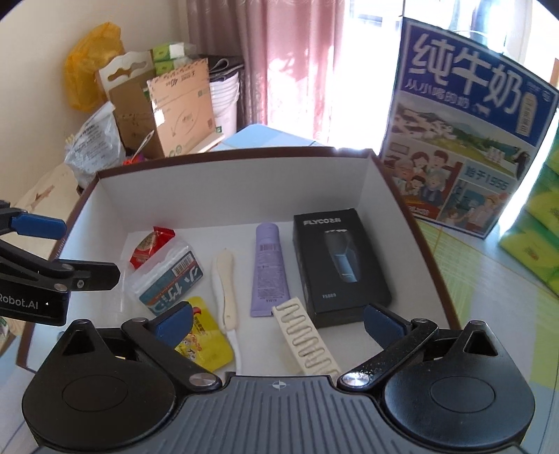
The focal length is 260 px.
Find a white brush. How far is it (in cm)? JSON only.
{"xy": [305, 342], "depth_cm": 21.2}
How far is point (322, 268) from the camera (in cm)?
25.7
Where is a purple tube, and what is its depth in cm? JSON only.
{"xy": [270, 290], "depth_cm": 27.9}
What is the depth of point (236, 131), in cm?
154.0
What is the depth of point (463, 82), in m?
0.19
